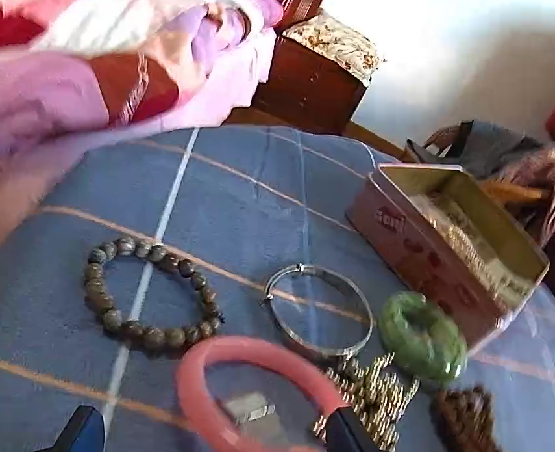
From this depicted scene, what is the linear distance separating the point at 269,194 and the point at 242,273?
81 mm

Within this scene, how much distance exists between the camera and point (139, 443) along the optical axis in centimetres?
11.1

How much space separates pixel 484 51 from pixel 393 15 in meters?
0.60

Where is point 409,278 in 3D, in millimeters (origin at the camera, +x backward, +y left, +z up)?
(-272, -95, -33)

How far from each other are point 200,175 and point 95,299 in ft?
0.40

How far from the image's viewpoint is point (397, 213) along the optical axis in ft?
0.90

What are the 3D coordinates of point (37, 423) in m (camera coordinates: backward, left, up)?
(-0.098, 0.075, -0.060)

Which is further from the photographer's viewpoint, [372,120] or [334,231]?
[372,120]

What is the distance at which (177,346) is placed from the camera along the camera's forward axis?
14.6 centimetres

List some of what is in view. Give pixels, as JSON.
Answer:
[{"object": "dark bead bracelet", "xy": [151, 296]}, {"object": "pink bangle", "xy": [253, 410]}, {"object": "green bangle", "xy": [424, 335]}, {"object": "silver bangle", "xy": [318, 309]}]

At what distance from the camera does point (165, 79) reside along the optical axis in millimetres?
602

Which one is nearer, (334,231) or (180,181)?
(180,181)

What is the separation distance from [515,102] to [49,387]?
2823 millimetres

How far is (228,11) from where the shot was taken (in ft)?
4.10

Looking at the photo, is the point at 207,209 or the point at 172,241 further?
the point at 207,209

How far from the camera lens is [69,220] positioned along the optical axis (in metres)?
0.17

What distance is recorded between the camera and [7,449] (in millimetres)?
86

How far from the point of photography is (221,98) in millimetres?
1206
